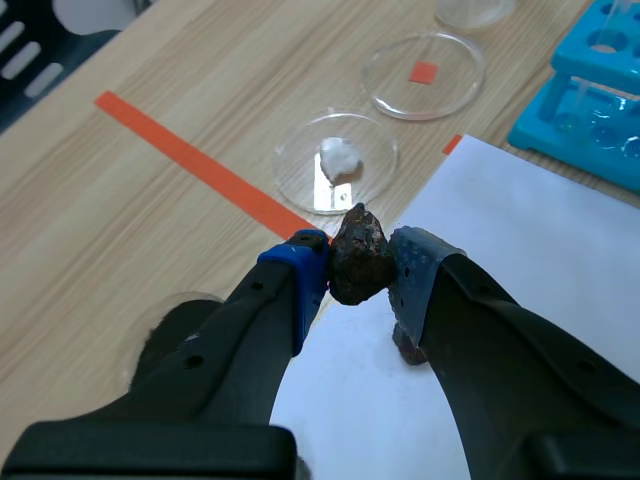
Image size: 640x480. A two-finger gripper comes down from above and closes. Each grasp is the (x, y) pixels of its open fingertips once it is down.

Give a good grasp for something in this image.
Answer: [[307, 172], [374, 153]]

